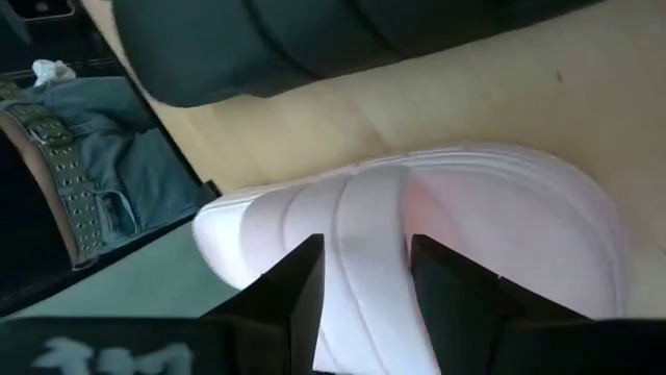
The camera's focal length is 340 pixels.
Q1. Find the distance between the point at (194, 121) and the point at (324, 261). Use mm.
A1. About 205 mm, straight-line.

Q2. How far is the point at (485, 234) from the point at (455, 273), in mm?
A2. It comes to 29 mm.

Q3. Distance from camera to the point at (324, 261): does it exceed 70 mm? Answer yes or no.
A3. yes

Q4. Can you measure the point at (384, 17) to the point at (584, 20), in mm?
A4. Around 55 mm.

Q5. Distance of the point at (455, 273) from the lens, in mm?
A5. It's 77 mm away.

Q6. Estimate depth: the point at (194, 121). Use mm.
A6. Close to 256 mm.

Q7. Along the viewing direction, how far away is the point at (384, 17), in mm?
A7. Close to 78 mm.

